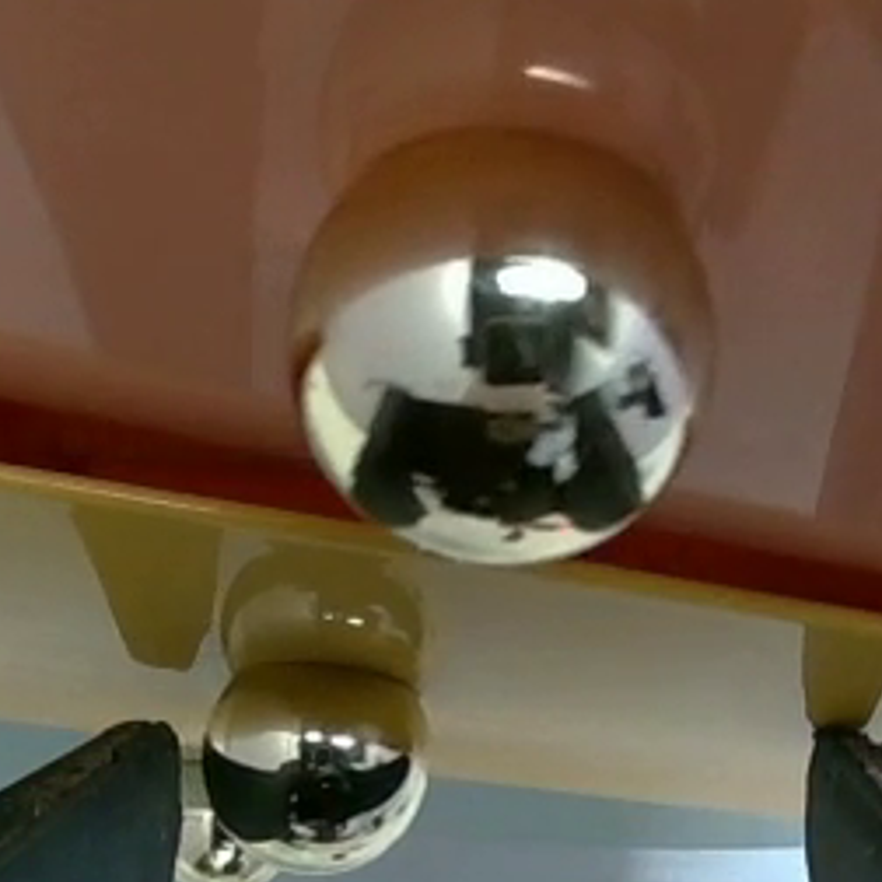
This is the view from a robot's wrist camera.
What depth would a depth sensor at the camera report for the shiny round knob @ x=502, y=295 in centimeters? 7.1
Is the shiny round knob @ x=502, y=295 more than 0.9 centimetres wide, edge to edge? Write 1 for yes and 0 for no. 1
